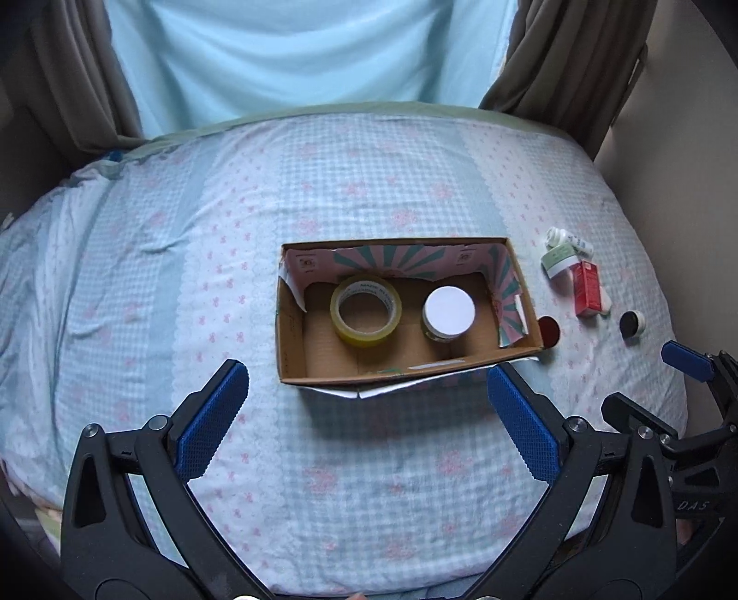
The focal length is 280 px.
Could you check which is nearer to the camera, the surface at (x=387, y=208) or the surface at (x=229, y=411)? surface at (x=229, y=411)
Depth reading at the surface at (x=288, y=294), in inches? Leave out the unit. 13.5
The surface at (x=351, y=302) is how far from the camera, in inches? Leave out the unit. 16.3
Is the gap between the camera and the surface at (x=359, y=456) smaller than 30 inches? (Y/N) Y
